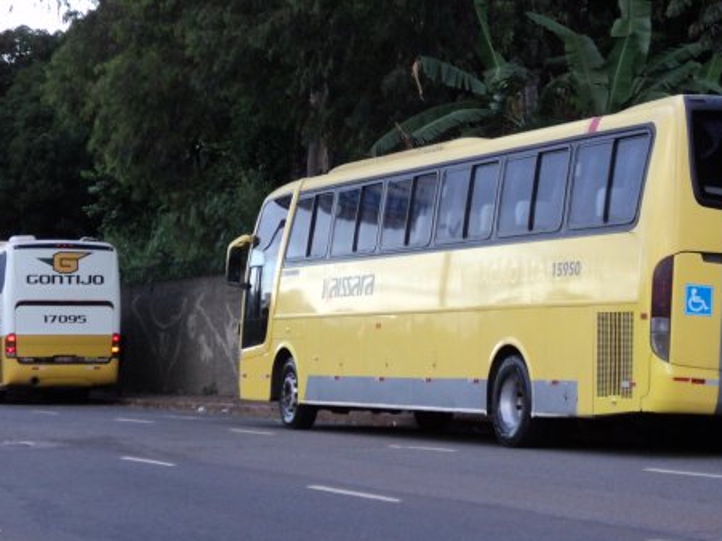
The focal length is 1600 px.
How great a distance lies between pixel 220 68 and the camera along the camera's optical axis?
26548mm

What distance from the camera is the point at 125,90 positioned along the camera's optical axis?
2974 cm

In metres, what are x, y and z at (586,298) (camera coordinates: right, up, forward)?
(2.28, -0.28, 16.15)

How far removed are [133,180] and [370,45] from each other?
7622 mm

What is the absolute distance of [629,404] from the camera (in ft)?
50.6

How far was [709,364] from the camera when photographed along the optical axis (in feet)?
50.2

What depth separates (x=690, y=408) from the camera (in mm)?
15198

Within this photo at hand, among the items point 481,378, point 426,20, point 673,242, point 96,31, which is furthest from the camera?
point 96,31

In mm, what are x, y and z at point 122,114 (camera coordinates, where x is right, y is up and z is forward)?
(-4474, 2928, 30083)

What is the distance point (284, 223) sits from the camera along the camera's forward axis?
23.1 m

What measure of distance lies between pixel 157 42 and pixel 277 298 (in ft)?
27.7

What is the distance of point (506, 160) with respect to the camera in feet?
58.7

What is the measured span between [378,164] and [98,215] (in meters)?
37.1

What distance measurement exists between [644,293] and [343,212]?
6831 millimetres

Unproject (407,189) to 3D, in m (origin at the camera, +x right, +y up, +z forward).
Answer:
(0.58, 1.00, 19.84)

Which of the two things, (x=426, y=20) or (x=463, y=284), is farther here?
(x=426, y=20)

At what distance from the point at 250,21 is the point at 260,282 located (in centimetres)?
484

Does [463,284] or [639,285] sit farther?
[463,284]

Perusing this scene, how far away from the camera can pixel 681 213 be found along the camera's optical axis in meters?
15.1

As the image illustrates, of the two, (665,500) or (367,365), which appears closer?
(665,500)

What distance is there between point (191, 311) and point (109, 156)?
19.2 feet

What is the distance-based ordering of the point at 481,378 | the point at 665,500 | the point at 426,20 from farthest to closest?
the point at 426,20 > the point at 481,378 > the point at 665,500

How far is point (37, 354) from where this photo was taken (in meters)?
34.3
